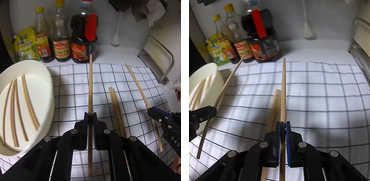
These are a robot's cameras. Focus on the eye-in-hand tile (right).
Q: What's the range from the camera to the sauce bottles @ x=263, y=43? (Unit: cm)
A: 29.5 cm.
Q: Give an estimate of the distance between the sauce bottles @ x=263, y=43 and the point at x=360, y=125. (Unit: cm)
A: 33.9 cm.
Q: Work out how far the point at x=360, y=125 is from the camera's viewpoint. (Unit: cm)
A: 15.4 cm.
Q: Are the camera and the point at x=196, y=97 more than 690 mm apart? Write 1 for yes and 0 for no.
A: 0
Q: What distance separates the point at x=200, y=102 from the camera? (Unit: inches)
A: 11.0 in.
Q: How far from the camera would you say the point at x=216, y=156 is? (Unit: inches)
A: 7.0 in.
